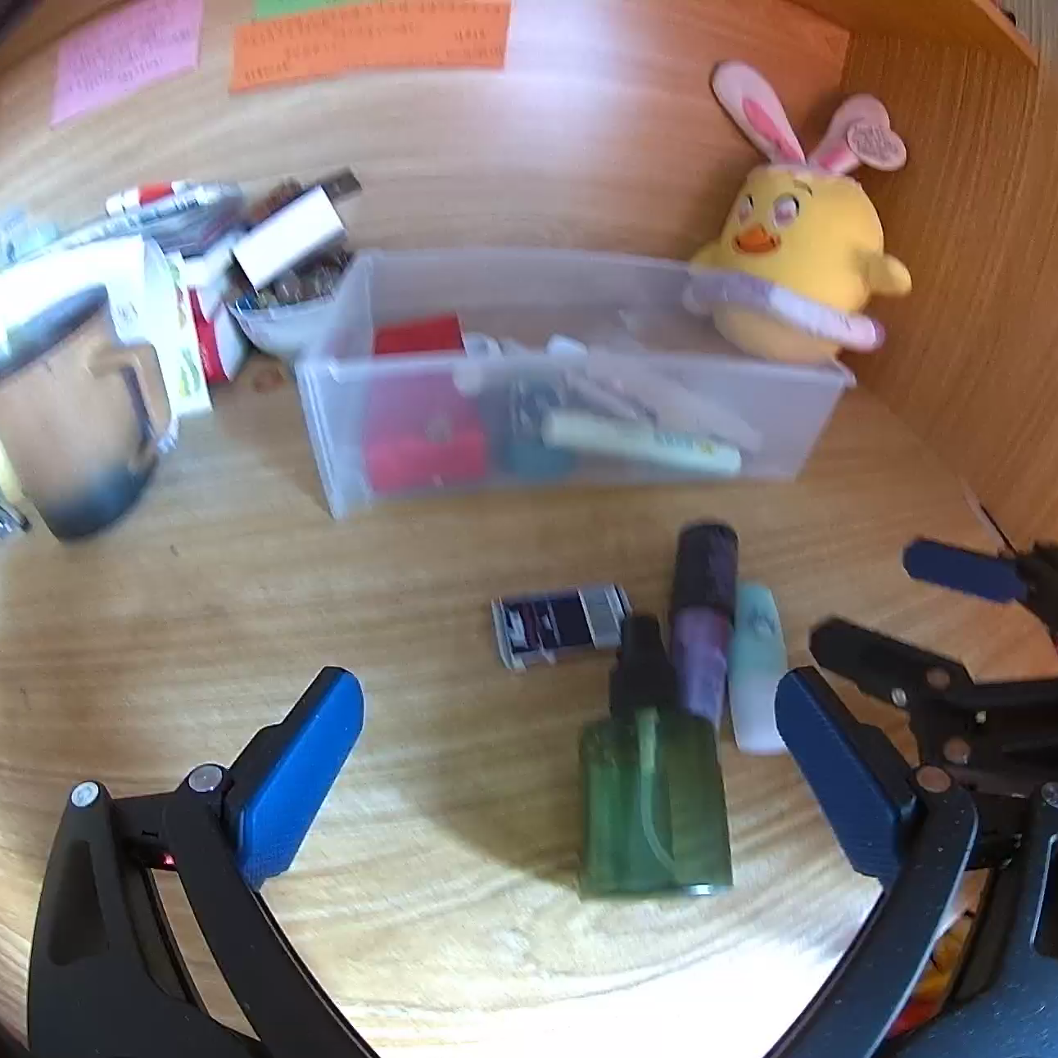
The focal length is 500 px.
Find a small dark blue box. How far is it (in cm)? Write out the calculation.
Pixel: (558, 627)
Edge pixels: (495, 636), (630, 611)
Apparent size = sqrt((630 - 495)^2 + (636 - 611)^2) = 137 px
True size ≈ 5.1 cm
Distance = focal length * true size / apparent size = 500 * 5.1 / 137 = 18.6 cm
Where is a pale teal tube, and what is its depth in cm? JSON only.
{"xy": [755, 672], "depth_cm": 16.6}
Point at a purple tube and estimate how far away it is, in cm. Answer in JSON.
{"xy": [702, 607], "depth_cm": 17.3}
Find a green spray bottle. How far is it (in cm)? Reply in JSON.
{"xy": [653, 803], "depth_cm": 10.7}
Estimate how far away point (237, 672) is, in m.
0.153
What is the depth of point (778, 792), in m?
0.147
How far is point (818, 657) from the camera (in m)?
0.143
